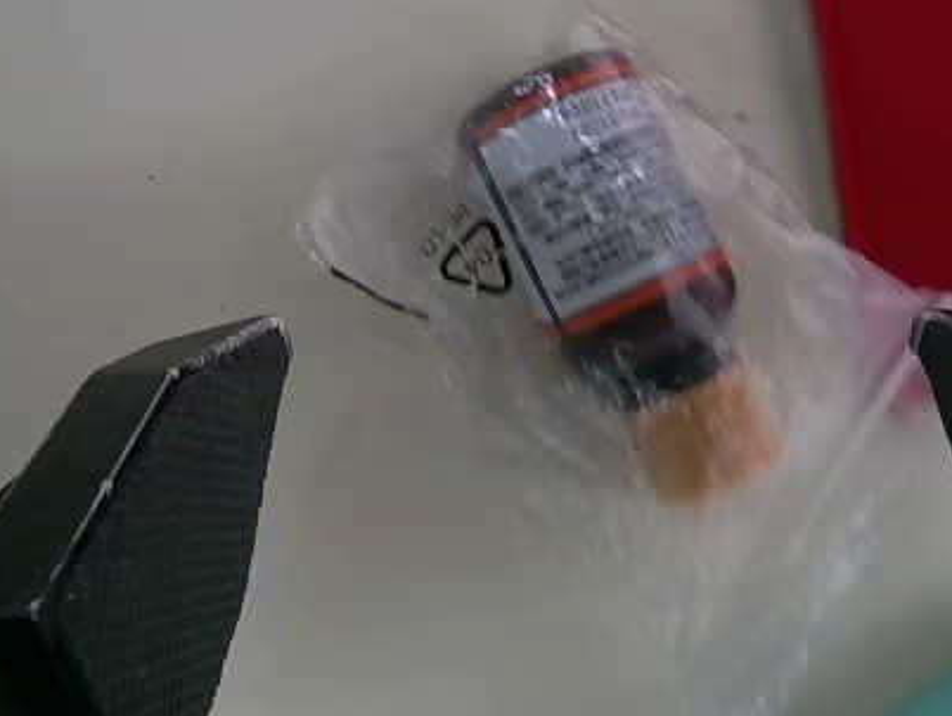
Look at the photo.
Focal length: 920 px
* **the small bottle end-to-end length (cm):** 6.7
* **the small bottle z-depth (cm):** 12.6
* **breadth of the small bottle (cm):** 2.8
